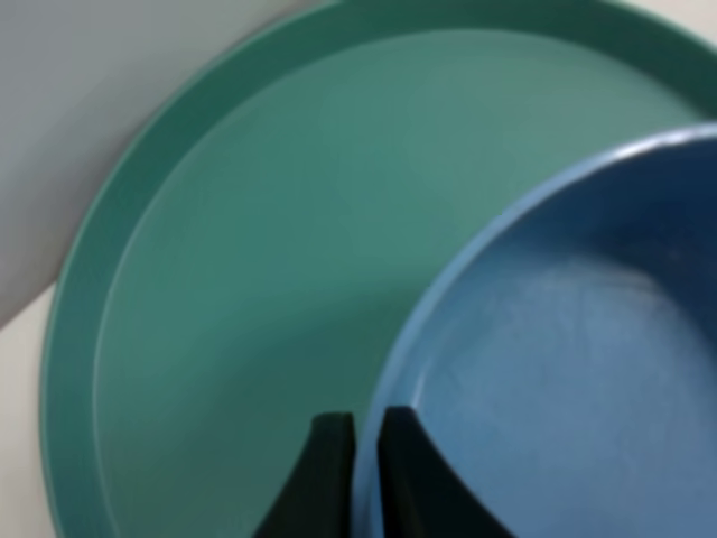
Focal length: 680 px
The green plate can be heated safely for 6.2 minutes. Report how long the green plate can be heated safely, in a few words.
6.2 minutes
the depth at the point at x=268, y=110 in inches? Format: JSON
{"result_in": 9.0}
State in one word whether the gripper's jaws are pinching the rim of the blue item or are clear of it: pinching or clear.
Pinching
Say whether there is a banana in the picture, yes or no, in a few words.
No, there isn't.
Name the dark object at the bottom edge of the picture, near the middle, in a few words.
the gripper's jaws
